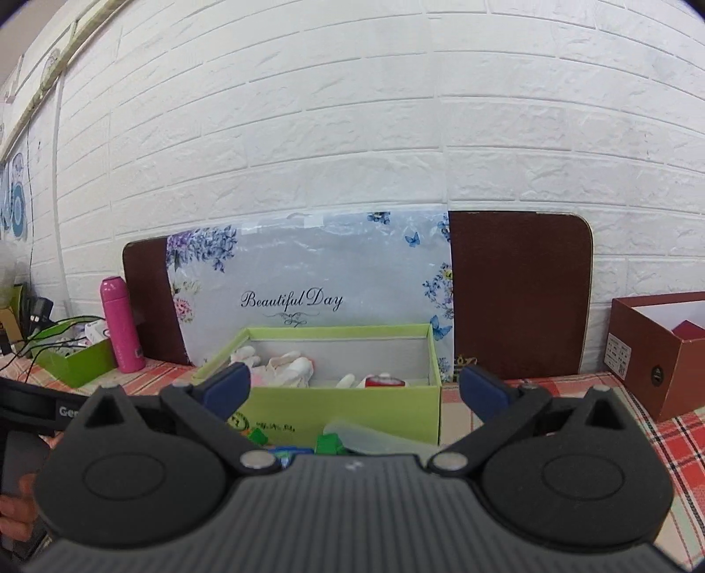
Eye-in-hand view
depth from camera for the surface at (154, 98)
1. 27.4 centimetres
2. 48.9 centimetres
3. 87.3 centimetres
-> 2.
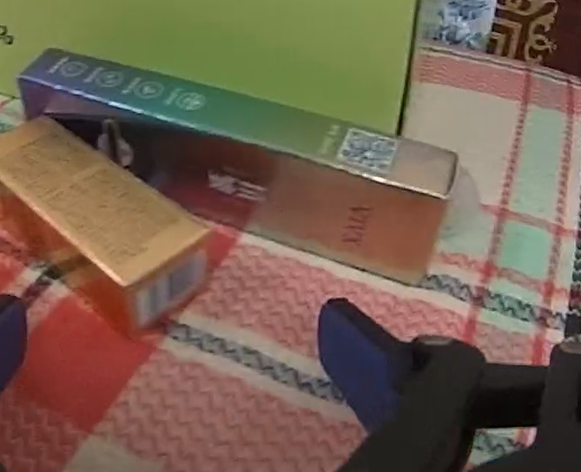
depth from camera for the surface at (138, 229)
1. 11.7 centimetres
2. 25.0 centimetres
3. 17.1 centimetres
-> 3.
